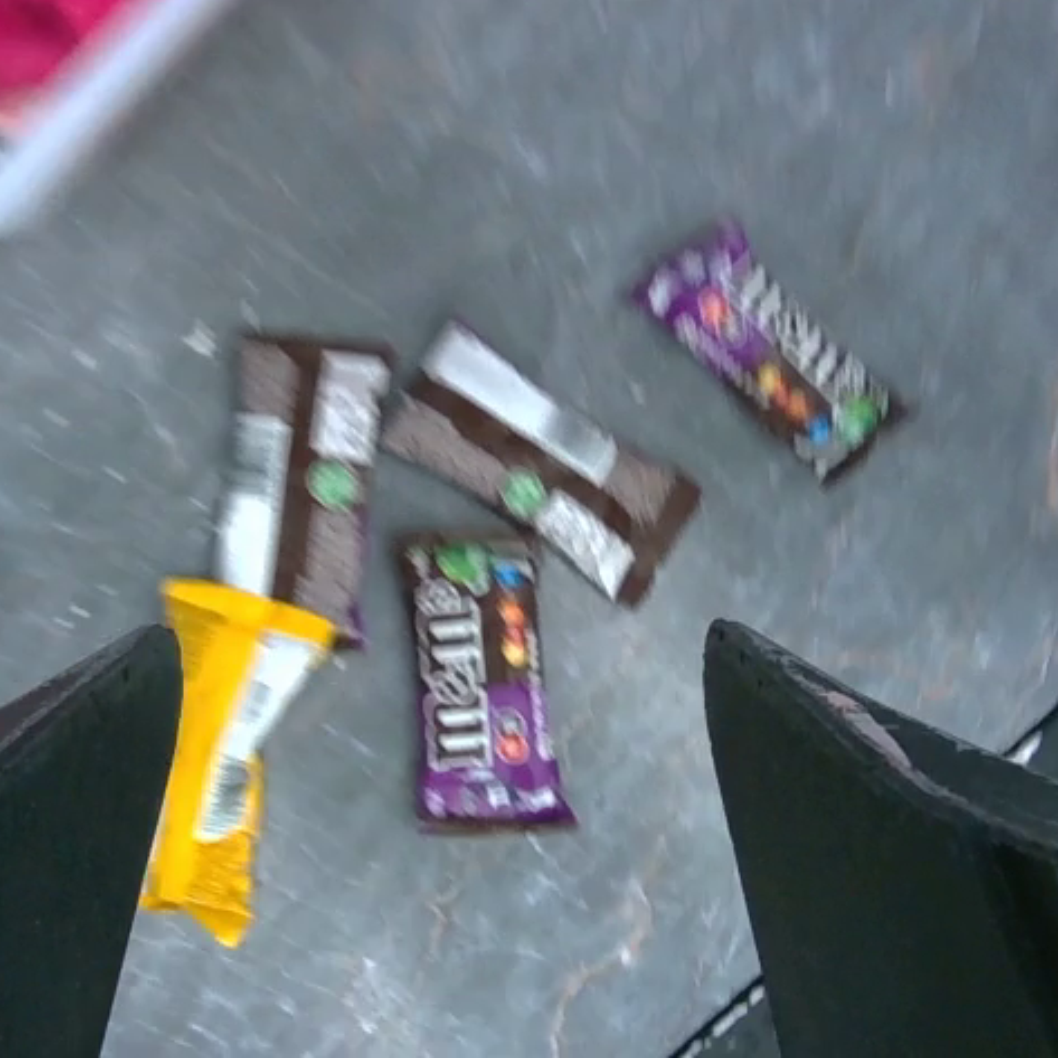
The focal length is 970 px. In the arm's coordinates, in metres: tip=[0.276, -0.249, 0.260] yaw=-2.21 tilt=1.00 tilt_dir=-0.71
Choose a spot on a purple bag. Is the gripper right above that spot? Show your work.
Purple bag: at (484, 685)
Going straight down, the gripper lands at: (377, 640)
Offset right in the image ≈ 0.041 m
Offset up in the image ≈ -0.017 m
Image right, in the arm's axes = (cos(yaw), sin(yaw)) = (cos(-2.21), sin(-2.21)) = (-0.597, -0.803)
Image up, in the arm's axes = (-sin(yaw), cos(yaw)) = (0.803, -0.597)
Move = offset right × image right + offset up × image up = 0.041 × (-0.597, -0.803) + (-0.017) × (0.803, -0.597) = (-0.038, -0.023) m
Goal = tip + move = (0.276, -0.249) + (-0.038, -0.023) = (0.238, -0.272) m
Length of the move = √((-0.038)² + (-0.023)²) = 0.044 m
Lined up (within 0.02 m)? 0.044 ≥ 0.02, so no
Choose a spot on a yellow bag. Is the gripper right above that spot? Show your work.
Yellow bag: at (227, 748)
Going straight down, the gripper lands at: (377, 640)
Offset right in the image ≈ -0.055 m
Offset up in the image ≈ -0.038 m
Image right, in the arm's axes = (cos(yaw), sin(yaw)) = (cos(-2.21), sin(-2.21)) = (-0.597, -0.803)
Image up, in the arm's axes = (-sin(yaw), cos(yaw)) = (0.803, -0.597)
Move = offset right × image right + offset up × image up = -0.055 × (-0.597, -0.803) + (-0.038) × (0.803, -0.597) = (0.002, 0.067) m
Goal = tip + move = (0.276, -0.249) + (0.002, 0.067) = (0.278, -0.182) m
Length of the move = √(0.002² + 0.067²) = 0.067 m
Lined up (within 0.02 m)? 0.067 ≥ 0.02, so no
